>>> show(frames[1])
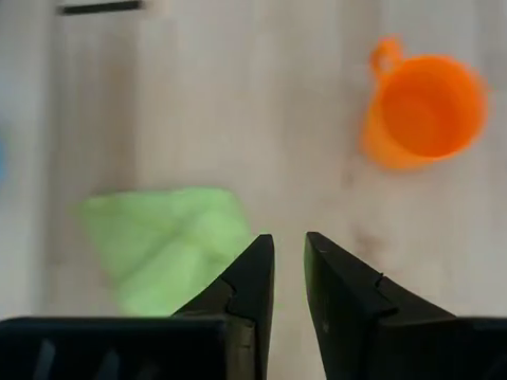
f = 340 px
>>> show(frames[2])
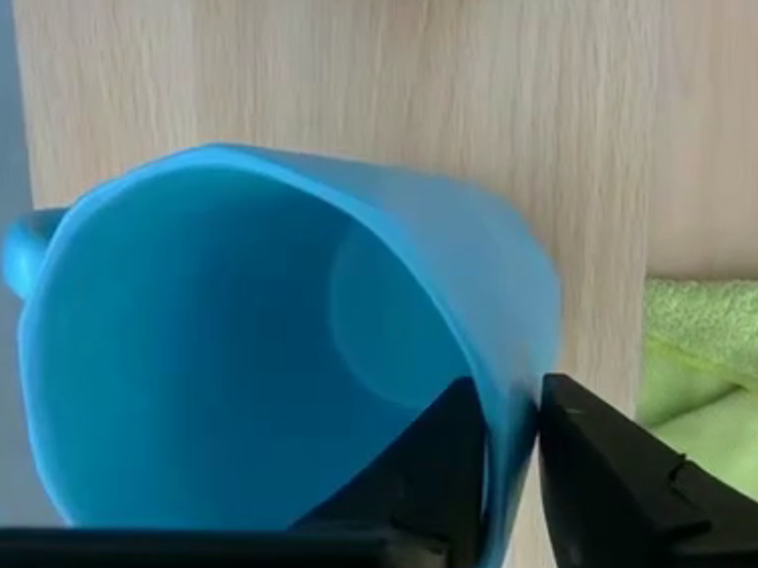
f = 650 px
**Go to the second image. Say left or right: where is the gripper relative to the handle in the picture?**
right

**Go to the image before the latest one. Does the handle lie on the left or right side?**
right

